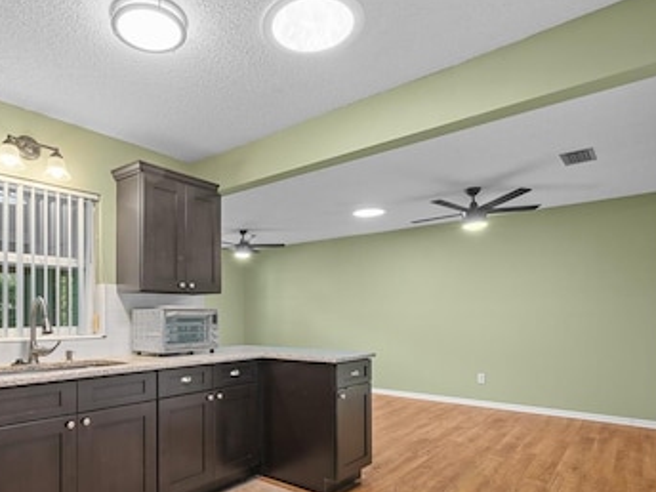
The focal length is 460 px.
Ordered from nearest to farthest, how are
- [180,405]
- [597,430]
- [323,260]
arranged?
[180,405] → [597,430] → [323,260]

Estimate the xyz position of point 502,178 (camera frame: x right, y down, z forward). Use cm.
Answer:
(155, -57, 454)

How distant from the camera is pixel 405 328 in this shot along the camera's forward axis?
669cm

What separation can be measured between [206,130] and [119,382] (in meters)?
1.88

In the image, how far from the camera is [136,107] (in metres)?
2.94

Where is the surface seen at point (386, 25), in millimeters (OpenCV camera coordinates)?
(241, -989, 2337)

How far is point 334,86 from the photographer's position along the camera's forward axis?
2.87m

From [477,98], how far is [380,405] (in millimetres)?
4271

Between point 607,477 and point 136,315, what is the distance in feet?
12.1

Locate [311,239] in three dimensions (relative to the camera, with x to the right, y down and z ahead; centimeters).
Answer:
(-32, -5, 762)

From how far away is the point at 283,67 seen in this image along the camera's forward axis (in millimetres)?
2630

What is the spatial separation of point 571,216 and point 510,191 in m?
1.20

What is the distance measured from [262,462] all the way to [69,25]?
2.86 meters

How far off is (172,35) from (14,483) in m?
2.19

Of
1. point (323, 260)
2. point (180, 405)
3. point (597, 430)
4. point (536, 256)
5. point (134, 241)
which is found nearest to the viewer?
point (180, 405)

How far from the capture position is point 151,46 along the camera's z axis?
2.25 metres

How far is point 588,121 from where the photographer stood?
336 centimetres

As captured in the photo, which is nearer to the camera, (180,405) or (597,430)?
(180,405)

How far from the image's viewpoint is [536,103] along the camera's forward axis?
2503 millimetres

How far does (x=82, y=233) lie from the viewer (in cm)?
310

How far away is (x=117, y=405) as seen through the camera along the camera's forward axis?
7.50ft

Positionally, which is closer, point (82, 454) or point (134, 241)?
point (82, 454)

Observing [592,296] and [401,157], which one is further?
[592,296]
